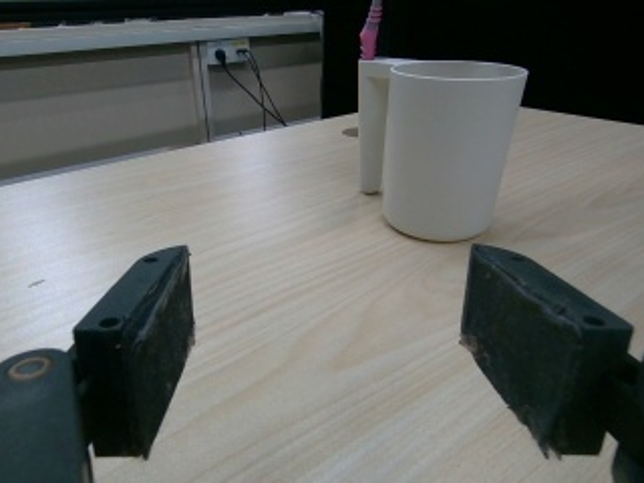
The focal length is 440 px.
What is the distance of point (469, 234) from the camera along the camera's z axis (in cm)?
27.7

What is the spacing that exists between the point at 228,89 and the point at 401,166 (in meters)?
1.61

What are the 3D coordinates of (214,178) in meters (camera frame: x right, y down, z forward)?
(-0.096, -0.056, 0.385)

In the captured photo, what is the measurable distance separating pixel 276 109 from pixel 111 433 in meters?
1.91

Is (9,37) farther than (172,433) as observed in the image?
Yes

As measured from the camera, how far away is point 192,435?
0.15 m

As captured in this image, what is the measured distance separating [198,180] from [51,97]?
4.388 feet

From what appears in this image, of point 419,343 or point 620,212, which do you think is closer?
point 419,343

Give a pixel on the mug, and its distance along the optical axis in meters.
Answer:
(451, 145), 0.246 meters

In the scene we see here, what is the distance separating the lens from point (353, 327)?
207 millimetres

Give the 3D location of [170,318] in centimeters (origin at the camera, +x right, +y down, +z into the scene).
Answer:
(-3.0, 1.5, 8.4)

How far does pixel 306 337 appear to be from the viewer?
0.656 ft

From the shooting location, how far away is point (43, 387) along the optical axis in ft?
0.19

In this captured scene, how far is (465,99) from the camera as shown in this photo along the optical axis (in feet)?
0.76

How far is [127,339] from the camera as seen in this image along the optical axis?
0.07 metres

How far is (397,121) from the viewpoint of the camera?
0.26 metres

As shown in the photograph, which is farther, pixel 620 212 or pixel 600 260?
pixel 620 212

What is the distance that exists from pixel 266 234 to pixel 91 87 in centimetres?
147.1
